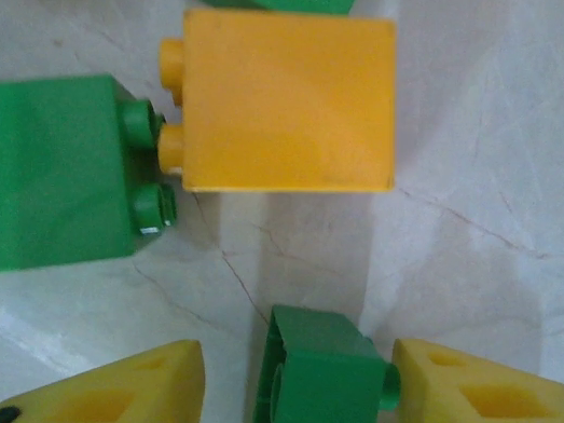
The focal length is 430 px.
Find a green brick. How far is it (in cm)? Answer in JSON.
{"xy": [54, 185], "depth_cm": 7.0}
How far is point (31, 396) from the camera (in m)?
0.067
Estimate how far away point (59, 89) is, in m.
0.070
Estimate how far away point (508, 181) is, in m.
0.115
